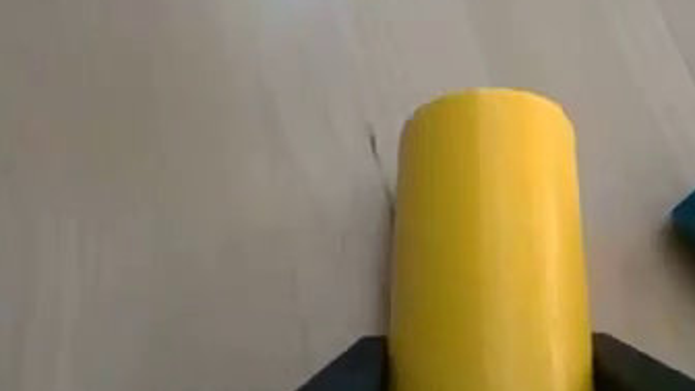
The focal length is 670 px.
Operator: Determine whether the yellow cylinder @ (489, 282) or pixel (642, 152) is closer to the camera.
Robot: Between the yellow cylinder @ (489, 282) and pixel (642, 152), the one more in the foreground is the yellow cylinder @ (489, 282).
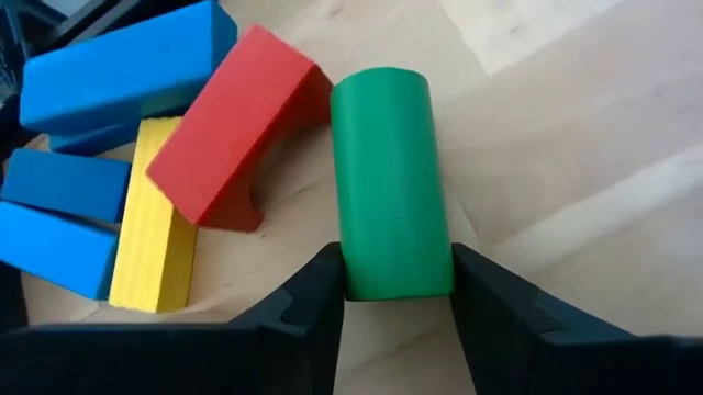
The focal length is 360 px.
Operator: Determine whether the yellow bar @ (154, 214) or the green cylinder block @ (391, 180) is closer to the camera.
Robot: Between the yellow bar @ (154, 214) and the green cylinder block @ (391, 180), the one more in the foreground is the green cylinder block.
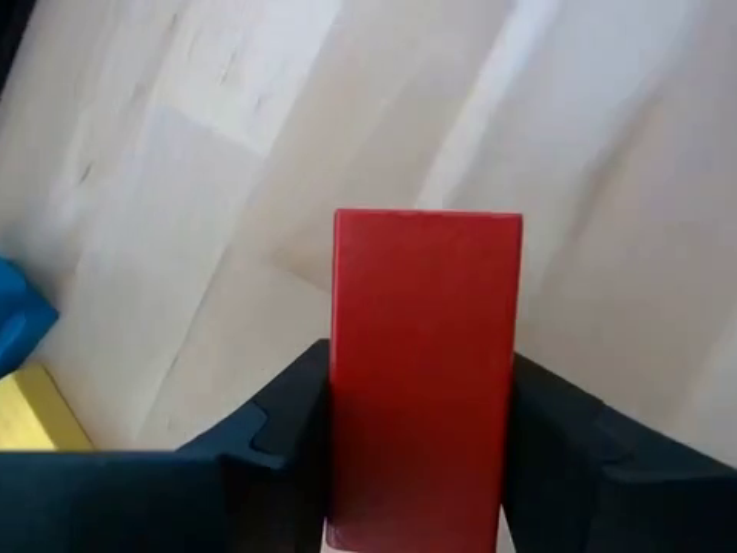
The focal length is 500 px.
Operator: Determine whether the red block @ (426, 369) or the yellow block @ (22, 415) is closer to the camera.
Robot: Between the red block @ (426, 369) and the yellow block @ (22, 415), the one more in the foreground is the red block.
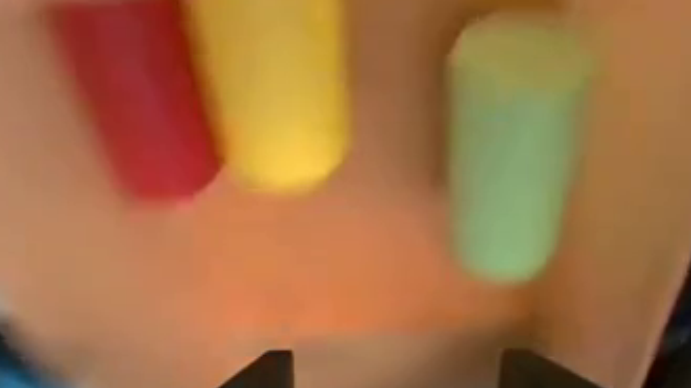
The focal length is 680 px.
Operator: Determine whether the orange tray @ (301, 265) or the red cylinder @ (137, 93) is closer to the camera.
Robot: Between the orange tray @ (301, 265) and the red cylinder @ (137, 93), the one more in the foreground is the red cylinder.
